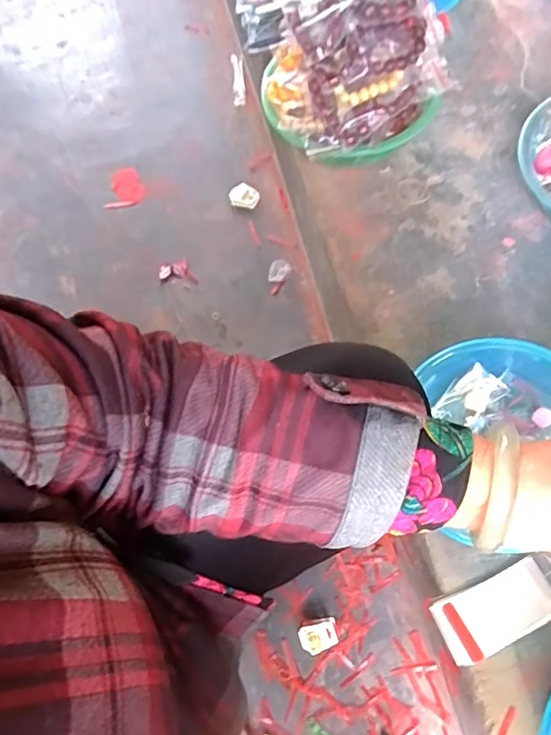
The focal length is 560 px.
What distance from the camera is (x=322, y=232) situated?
793 millimetres

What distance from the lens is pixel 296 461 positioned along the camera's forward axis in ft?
0.981

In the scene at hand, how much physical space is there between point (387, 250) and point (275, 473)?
52.4 cm

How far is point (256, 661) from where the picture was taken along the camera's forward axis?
702mm

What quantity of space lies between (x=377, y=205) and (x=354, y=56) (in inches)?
6.83

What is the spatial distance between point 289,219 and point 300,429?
2.603 feet

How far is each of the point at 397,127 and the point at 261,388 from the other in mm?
562

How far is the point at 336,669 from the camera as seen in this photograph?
681 mm

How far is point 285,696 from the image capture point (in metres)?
0.677

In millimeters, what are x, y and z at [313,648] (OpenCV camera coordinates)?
(52, 374, 688)

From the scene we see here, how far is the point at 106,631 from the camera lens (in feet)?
0.736

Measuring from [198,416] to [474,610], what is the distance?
15.80 inches

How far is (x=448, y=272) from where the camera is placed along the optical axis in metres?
0.730

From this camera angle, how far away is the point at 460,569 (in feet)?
1.830

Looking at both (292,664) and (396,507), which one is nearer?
(396,507)

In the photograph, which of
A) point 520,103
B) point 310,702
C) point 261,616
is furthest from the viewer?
point 520,103

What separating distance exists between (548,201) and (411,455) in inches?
21.59

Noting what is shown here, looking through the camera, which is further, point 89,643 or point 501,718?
point 501,718

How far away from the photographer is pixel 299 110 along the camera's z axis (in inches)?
30.41

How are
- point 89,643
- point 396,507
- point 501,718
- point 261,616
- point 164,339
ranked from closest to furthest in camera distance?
1. point 89,643
2. point 396,507
3. point 164,339
4. point 261,616
5. point 501,718

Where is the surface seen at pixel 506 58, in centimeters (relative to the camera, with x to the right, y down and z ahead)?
(35.1, -45.1, 88.6)

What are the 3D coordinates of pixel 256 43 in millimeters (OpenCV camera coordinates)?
(-22, -482, 946)
